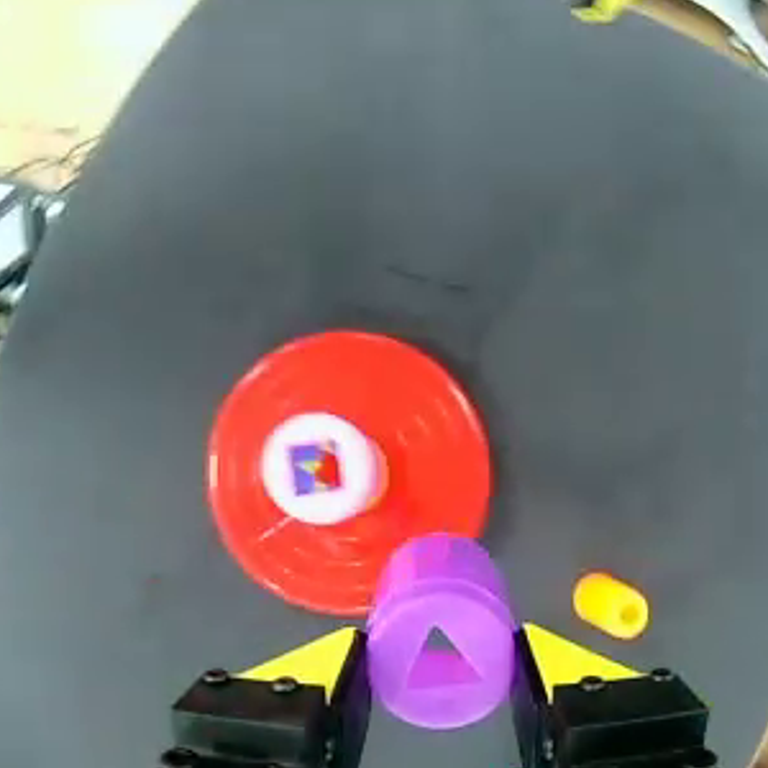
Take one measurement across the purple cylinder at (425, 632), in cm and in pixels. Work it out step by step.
Real size: about 3.0 cm
Opposite edges: (367, 632), (513, 632)
Apparent size = 513 - 367 = 146 px
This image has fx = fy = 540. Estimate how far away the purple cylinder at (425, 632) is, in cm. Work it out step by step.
Distance from the camera = focal length * real size / apparent size = 540 * 3.0 / 146 = 11.1 cm
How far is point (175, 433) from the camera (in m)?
0.318
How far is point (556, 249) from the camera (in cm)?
35.1
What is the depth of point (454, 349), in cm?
34.0
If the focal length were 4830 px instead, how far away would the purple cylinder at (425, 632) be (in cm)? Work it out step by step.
Distance from the camera = focal length * real size / apparent size = 4830 * 3.0 / 146 = 99.2 cm
